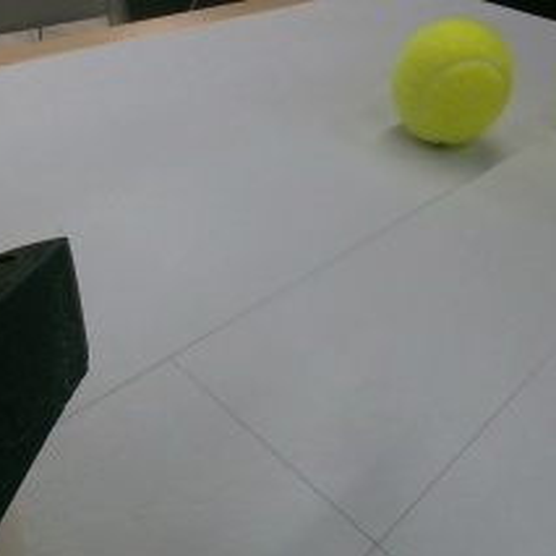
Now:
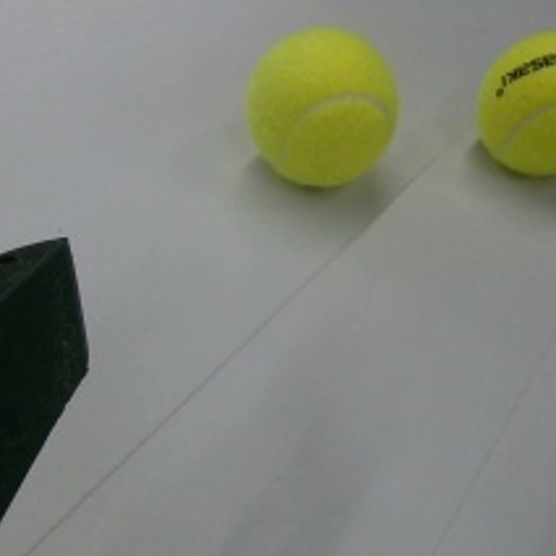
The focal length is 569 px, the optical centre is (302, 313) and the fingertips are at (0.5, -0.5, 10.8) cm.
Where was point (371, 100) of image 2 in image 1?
[493, 64]
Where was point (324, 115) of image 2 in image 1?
[456, 72]
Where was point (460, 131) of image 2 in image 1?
out of view
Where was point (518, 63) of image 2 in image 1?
out of view
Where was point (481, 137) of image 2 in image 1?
out of view
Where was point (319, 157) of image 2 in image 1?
[449, 108]
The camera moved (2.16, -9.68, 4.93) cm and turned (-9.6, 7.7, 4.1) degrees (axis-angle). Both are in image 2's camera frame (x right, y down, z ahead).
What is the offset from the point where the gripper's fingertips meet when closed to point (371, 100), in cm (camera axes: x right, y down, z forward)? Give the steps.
Same point in image 1: (493, 64)
Lens distortion: small
Corrected for the turn = (493, 64) rotated by (9.6, -7.7, -4.1) degrees = (402, -60)
Shift in y = -60 - 100 = -160 px
Pixels from centre = -60 - 313 = -373 px
Depth = (focal length · move down - pixels from centre · move ahead) / shift = (569 · (-9.68) - (-373) · 4.93) / (-160) = (-5507.92 - (-1838.89)) / (-160) = -3669.03 / (-160) = 22.9 cm
Right of the camera = (x - centre x) · depth / focal length = (371 - 302) · 22.9 / 569 = 2.8 cm
Down from the camera = (y - centre y) · depth / focal length = (100 - 313) · 22.9 / 569 = -8.6 cm
From the fingertips = (right, down, depth) - fingertips = (2.8, -8.6, 22.9) - (0.5, -0.5, 10.8) = (2.3, -8.1, 12.1) cm
Between the fingers? no
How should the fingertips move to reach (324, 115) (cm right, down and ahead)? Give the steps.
Same point in image 1: (456, 72)
Lens distortion: small
Corrected for the turn = (456, 72) rotated by (9.6, -7.7, -4.1) degrees = (364, -51)
Shift in y = -51 - 115 = -166 px
Pixels from centre = -51 - 313 = -364 px
Depth = (focal length · move down - pixels from centre · move ahead) / shift = (569 · (-9.68) - (-364) · 4.93) / (-166) = (-5507.92 - (-1794.52)) / (-166) = -3713.4 / (-166) = 22.4 cm
Right of the camera = (x - centre x) · depth / focal length = (324 - 302) · 22.4 / 569 = 0.9 cm
Down from the camera = (y - centre y) · depth / focal length = (115 - 313) · 22.4 / 569 = -7.8 cm
From the fingertips = (right, down, depth) - fingertips = (0.9, -7.8, 22.4) - (0.5, -0.5, 10.8) = (0.4, -7.3, 11.6) cm
Between the fingers? no
